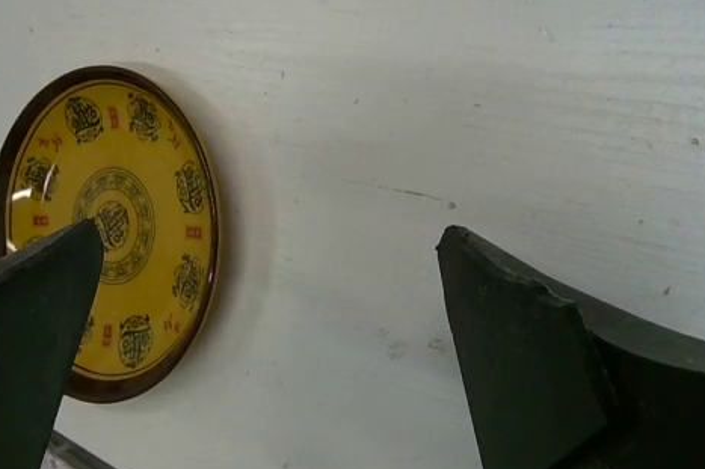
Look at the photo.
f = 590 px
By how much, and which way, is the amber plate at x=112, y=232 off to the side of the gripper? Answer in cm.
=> left: 7.9
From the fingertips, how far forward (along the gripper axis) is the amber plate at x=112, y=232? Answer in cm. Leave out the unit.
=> 7.1
